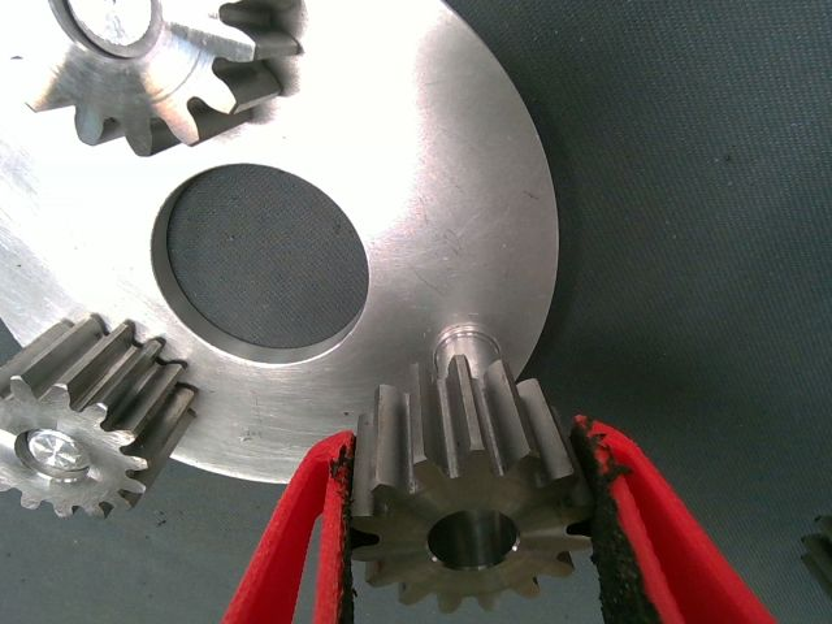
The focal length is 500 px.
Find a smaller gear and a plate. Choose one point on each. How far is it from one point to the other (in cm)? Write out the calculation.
Smaller gear: at (466, 499), depth ≈ 8.0 cm
Plate: at (429, 194), depth ≈ 10.8 cm
Offset in the image plane ≈ 5.6 cm
Depth offset = 10.8 - 8.0 = 2.8 cm
Straight-line distance = √(offset in the image plane² + depth offset²) = √(5.6² + 2.8²) = 6.3 cm
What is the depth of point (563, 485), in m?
0.079
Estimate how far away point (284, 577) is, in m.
0.069
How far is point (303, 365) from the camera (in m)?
0.128
